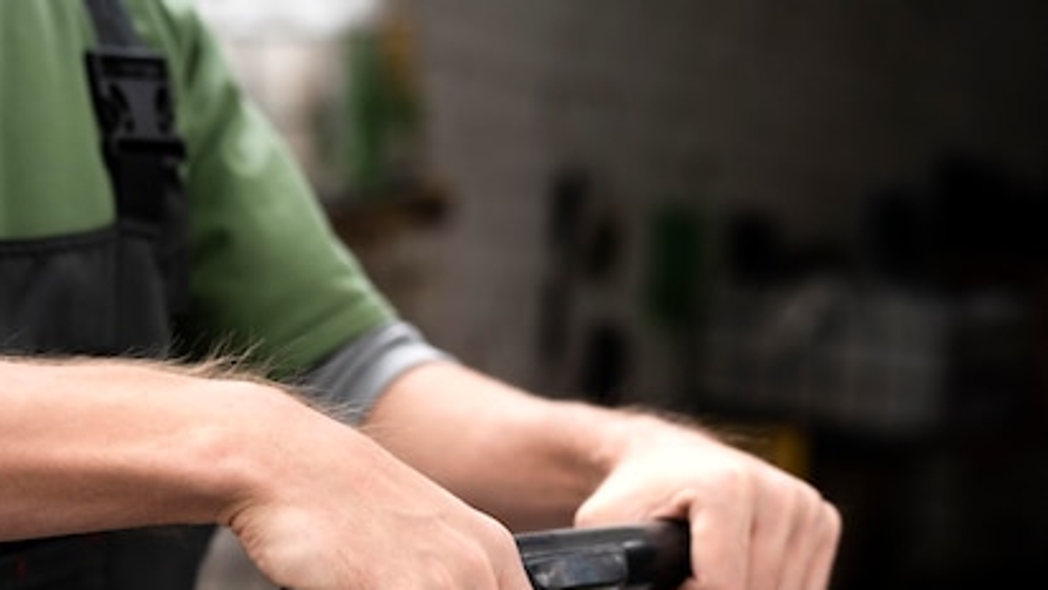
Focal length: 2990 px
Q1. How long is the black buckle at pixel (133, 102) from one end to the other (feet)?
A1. 0.2 ft.

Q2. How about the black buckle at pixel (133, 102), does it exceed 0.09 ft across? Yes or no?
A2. Yes.

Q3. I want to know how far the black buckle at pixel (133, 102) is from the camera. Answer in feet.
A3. 5.0 ft.

